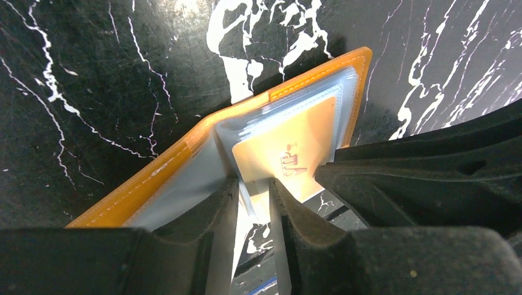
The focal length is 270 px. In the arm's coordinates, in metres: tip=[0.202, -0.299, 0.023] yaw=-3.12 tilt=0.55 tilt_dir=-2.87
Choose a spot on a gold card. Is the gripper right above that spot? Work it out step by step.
Gold card: pixel (283, 153)
Going straight down, the gripper lands at: (251, 181)
Error right in the image ≈ 0.017 m
Error up in the image ≈ 0.017 m
Image right, in the arm's axes = (cos(yaw), sin(yaw)) = (cos(-3.12), sin(-3.12)) = (-1.000, -0.022)
Image up, in the arm's axes = (-sin(yaw), cos(yaw)) = (0.022, -1.000)
Move = error right * image right + error up * image up = 0.017 * (-1.000, -0.022) + 0.017 * (0.022, -1.000) = (-0.017, -0.017) m
Goal = tip + move = (0.202, -0.299) + (-0.017, -0.017) = (0.185, -0.316) m
Length of the move = sqrt((-0.017)^2 + (-0.017)^2) = 0.024 m
Lined up (within 0.02 m)? 0.024 >= 0.02, so no
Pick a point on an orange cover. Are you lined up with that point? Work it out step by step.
Orange cover: pixel (113, 210)
Going straight down, the gripper lands at: (251, 181)
Error right in the image ≈ -0.068 m
Error up in the image ≈ 0.016 m (measured parallel to the ground, though from here the point appears below the landing spot)
Image right, in the arm's axes = (cos(yaw), sin(yaw)) = (cos(-3.12), sin(-3.12)) = (-1.000, -0.022)
Image up, in the arm's axes = (-sin(yaw), cos(yaw)) = (0.022, -1.000)
Move = error right * image right + error up * image up = -0.068 * (-1.000, -0.022) + 0.016 * (0.022, -1.000) = (0.068, -0.015) m
Goal = tip + move = (0.202, -0.299) + (0.068, -0.015) = (0.270, -0.314) m
Length of the move = sqrt(0.068^2 + (-0.015)^2) = 0.070 m
Lined up (within 0.02 m)? 0.070 >= 0.02, so no
